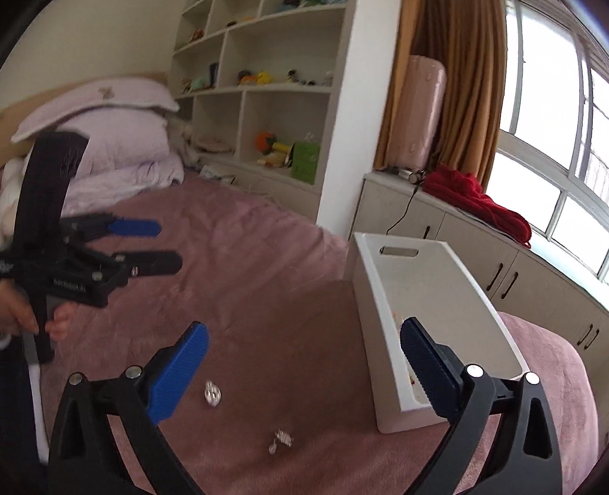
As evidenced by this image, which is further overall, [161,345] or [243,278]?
[243,278]

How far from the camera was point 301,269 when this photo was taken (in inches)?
17.47

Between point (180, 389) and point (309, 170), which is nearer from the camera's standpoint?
point (180, 389)

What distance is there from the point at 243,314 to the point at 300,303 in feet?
0.30

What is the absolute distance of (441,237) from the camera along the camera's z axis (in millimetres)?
821

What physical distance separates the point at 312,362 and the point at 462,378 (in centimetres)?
24.6

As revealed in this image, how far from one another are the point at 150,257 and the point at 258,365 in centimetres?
19.4

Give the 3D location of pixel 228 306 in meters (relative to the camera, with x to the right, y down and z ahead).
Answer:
(-0.116, 0.090, 0.342)

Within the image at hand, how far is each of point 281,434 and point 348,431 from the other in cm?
7.3

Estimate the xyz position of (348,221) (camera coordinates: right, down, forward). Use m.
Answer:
(0.186, -0.111, 0.988)

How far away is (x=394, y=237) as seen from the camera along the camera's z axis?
391mm

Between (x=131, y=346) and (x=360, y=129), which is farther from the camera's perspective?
(x=360, y=129)

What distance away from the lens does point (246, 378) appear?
247 millimetres

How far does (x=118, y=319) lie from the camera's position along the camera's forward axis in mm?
267

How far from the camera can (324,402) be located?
9.12 inches

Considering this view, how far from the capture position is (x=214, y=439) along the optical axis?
0.17m

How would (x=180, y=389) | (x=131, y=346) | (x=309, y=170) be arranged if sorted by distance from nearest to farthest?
(x=180, y=389) → (x=131, y=346) → (x=309, y=170)

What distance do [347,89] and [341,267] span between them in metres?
0.49

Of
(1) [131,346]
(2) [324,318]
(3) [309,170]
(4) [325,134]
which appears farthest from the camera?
(3) [309,170]

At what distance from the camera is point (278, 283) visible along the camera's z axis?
0.40 metres

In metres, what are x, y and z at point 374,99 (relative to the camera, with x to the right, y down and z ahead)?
(0.252, -0.536, 0.712)

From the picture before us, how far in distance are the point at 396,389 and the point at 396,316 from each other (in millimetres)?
216

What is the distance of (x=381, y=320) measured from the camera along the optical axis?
227 millimetres
